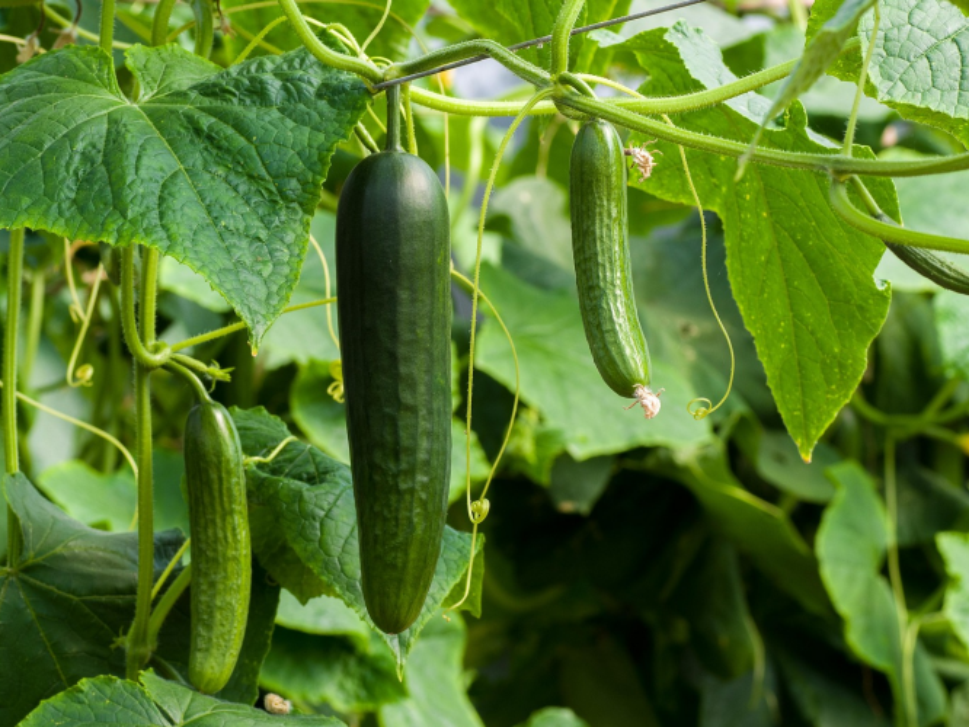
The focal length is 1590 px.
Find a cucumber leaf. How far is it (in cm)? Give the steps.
Location: (774, 237)
Edge pixels: (674, 28), (848, 399)
Size in pixels = √((848 − 674)² + (399 − 28)²) = 410 px
True size ≈ 17.0 cm
Depth = focal length × true size / size in pixels = 1590 × 17.0 / 410 = 65.9 cm
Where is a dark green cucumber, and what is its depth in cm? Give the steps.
Location: (396, 372)
Edge pixels: (392, 93), (400, 630)
Size in pixels = √((400 − 392)² + (630 − 93)²) = 537 px
True size ≈ 17.5 cm
Depth = focal length × true size / size in pixels = 1590 × 17.5 / 537 = 51.8 cm
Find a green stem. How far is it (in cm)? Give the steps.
Location: (143, 458)
Edge pixels: (134, 676), (146, 249)
Size in pixels = √((146 − 134)² + (676 − 249)²) = 427 px
True size ≈ 16.7 cm
Depth = focal length × true size / size in pixels = 1590 × 16.7 / 427 = 62.2 cm
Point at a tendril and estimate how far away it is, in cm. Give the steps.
Location: (486, 198)
Edge pixels: (456, 608), (534, 93)
Size in pixels = √((534 − 456)² + (608 − 93)²) = 521 px
True size ≈ 19.1 cm
Depth = focal length × true size / size in pixels = 1590 × 19.1 / 521 = 58.3 cm
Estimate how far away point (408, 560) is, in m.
0.52
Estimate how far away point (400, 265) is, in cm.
51.4
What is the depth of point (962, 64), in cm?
59.5
